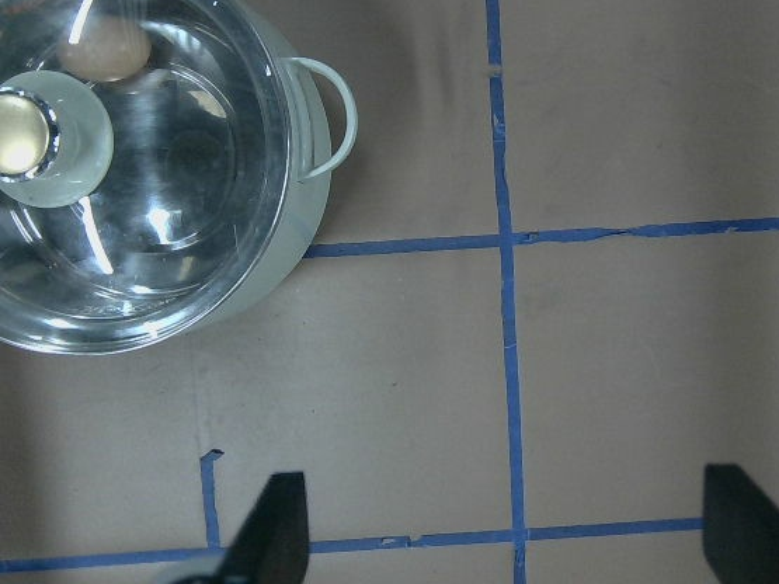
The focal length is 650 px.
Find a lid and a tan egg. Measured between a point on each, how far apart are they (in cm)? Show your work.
Lid: at (145, 117), depth: about 45.2 cm
Tan egg: at (110, 51), depth: about 42.2 cm
Gap across the image: about 3.8 cm
Depth gap = 45.2 - 42.2 = 3.0 cm
Distance = sqrt(gap across the image^2 + depth gap^2) = sqrt(3.8^2 + 3.0^2) = 4.8 cm
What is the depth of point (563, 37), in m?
0.495
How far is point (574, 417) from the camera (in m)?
0.516
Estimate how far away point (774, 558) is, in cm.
11.2
